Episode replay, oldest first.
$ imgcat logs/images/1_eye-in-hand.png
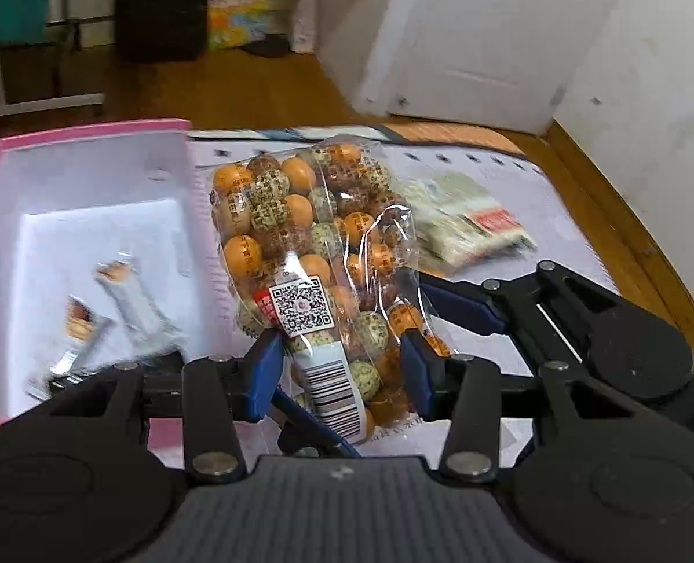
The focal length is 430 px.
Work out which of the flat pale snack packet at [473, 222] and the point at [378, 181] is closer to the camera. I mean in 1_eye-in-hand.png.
the point at [378, 181]
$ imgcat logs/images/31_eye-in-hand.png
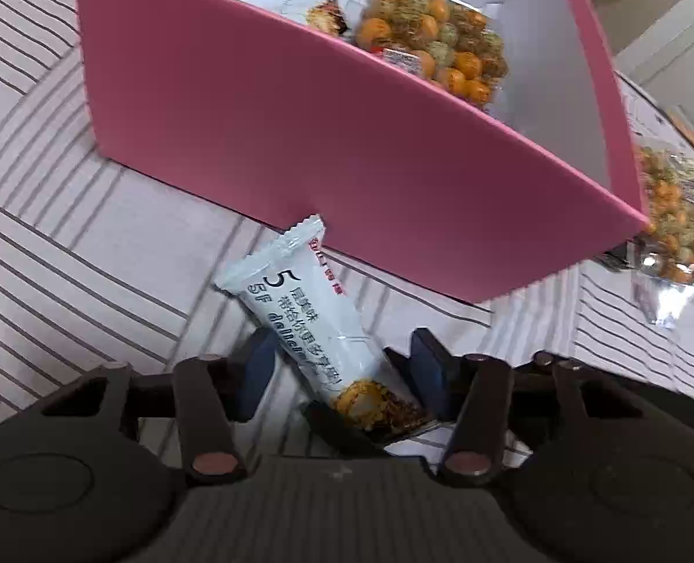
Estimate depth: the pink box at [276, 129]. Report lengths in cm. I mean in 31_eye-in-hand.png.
12.1cm
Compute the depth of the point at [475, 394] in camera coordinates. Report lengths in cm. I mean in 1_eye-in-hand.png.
8.7cm
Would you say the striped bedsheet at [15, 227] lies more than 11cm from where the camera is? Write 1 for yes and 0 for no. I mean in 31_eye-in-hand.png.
1
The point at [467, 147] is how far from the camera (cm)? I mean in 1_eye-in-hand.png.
66.0cm
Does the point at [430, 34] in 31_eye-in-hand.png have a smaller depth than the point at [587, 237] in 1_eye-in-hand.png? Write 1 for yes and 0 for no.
1
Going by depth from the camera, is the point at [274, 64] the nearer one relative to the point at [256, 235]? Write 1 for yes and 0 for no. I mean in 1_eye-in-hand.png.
0
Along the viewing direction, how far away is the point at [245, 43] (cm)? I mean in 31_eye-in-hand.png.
9.2cm
